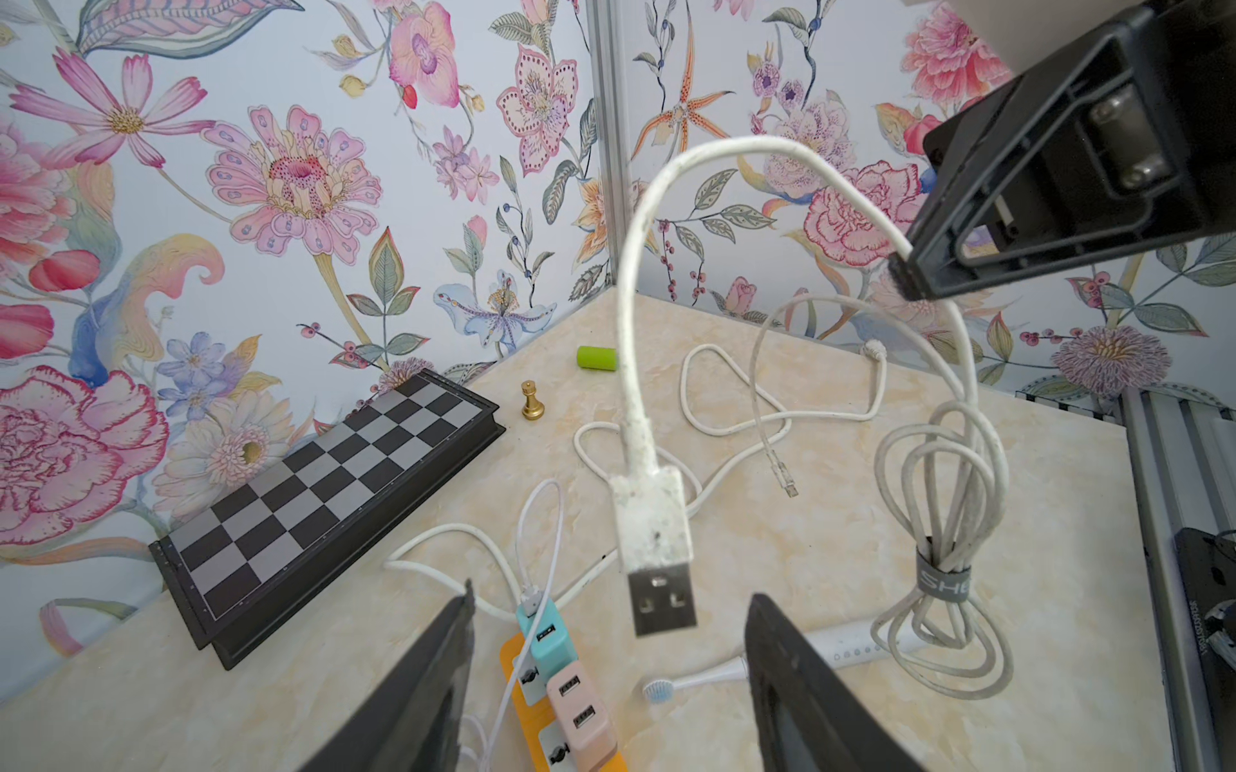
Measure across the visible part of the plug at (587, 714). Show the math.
True size ≈ 2.7 cm
Edge pixels: (560, 726), (605, 708)
Size in pixels = √((605 − 560)² + (726 − 708)²) = 48 px
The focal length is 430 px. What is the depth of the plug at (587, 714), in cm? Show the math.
Depth = focal length × true size ÷ size in pixels = 430 × 2.7 ÷ 48 = 24.2 cm
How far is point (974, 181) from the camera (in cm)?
13.1
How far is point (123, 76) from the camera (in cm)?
33.5
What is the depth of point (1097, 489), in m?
0.410
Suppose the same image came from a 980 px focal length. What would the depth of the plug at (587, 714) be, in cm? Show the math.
Depth = focal length × true size ÷ size in pixels = 980 × 2.7 ÷ 48 = 55.1 cm
